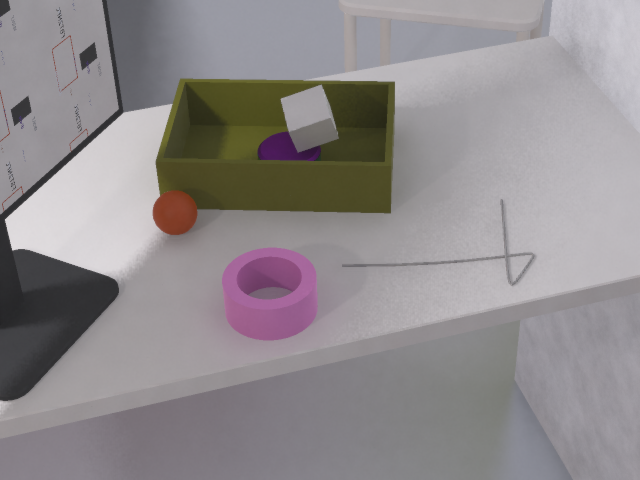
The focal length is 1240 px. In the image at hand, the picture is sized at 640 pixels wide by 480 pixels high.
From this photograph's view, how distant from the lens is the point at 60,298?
1481 millimetres

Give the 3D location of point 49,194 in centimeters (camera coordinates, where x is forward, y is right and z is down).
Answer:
(166.0, -36.1, -6.1)

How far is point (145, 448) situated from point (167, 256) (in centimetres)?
87.6

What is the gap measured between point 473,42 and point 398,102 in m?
1.71

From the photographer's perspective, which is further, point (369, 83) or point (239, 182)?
point (369, 83)

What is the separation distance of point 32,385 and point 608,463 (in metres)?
1.08

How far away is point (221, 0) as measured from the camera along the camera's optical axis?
3.69m

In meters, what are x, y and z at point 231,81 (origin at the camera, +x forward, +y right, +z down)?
(1.726, -0.123, -0.220)

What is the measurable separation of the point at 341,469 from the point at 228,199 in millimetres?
835

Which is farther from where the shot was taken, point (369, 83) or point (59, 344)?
point (369, 83)

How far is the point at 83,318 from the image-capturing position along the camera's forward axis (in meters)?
1.45

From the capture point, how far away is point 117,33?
3.55 metres

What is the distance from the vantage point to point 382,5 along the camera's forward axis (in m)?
2.69

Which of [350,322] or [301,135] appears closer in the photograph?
[350,322]

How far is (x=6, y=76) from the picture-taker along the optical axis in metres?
1.32

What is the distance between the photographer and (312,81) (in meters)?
1.72

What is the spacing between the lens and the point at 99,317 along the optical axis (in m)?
1.47
